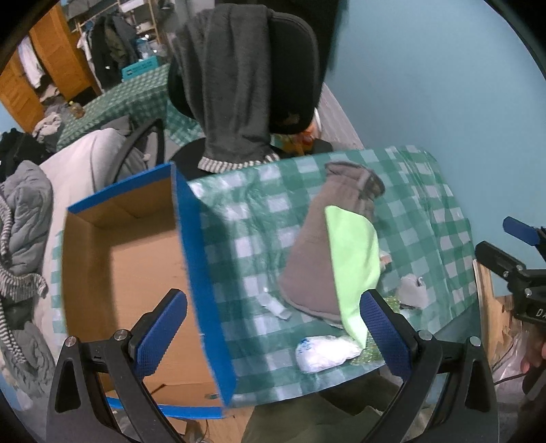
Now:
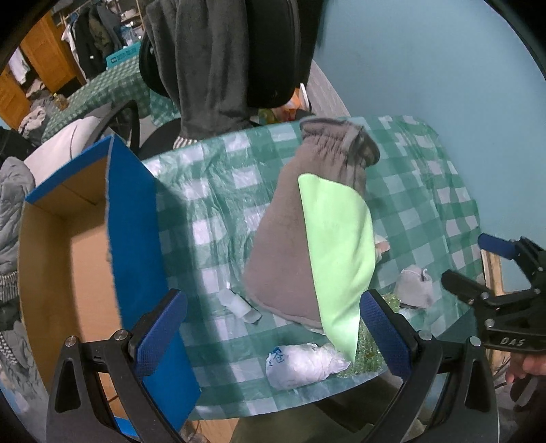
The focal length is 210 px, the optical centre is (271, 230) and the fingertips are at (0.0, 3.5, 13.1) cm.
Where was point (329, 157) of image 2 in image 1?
[348, 193]
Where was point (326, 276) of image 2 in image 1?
[344, 281]
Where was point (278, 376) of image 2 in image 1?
[306, 361]
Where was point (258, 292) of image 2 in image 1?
[292, 294]
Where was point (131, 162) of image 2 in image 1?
[185, 186]
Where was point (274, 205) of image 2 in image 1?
[307, 227]
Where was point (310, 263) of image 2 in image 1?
[333, 271]
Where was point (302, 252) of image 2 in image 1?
[327, 263]
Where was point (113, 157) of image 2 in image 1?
[176, 184]
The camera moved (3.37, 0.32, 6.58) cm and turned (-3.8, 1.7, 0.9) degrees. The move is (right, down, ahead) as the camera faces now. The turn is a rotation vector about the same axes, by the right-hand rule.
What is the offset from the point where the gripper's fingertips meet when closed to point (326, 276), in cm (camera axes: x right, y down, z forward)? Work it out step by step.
In image 1: (344, 281)
Lens distortion: too large to triangulate
Depth ≈ 17.6 cm
Right of the camera ≈ 4.8 cm
Down from the camera ≈ 4.1 cm
Offset = (right, down, depth) - fingertips = (4.8, 4.1, 17.6) - (0.0, 3.5, 13.1) = (4.8, 0.6, 4.5) cm
Would closing now pinch that exact spot? no
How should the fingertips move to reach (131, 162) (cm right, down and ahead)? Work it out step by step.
In image 1: (185, 186)
Lens distortion: too large to triangulate
Depth ≈ 19.3 cm
Right of the camera ≈ -16.1 cm
Down from the camera ≈ -7.8 cm
Offset = (right, down, depth) - fingertips = (-16.1, -7.8, 19.3) - (0.0, 3.5, 13.1) = (-16.1, -11.3, 6.2) cm
Would closing now pinch that exact spot? no
